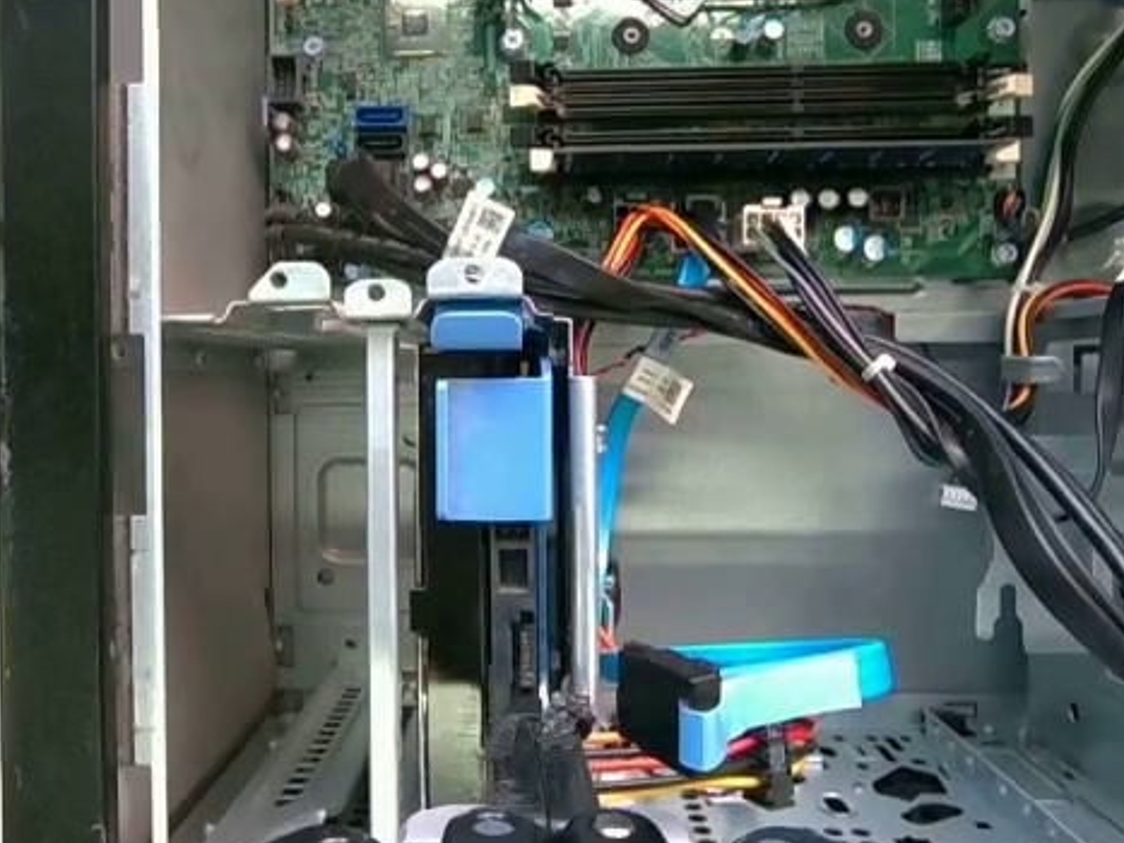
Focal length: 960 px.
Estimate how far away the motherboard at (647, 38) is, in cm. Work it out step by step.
Physical size ≈ 24.4 cm
Edge pixels: (273, 38), (1021, 38)
Apparent size = 1021 − 273 = 748 px
Distance from the camera = focal length × physical size ÷ apparent size = 960 × 24.4 ÷ 748 = 31.3 cm
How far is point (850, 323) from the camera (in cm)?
25.5
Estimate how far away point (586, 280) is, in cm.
24.6
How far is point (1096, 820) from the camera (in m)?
0.252
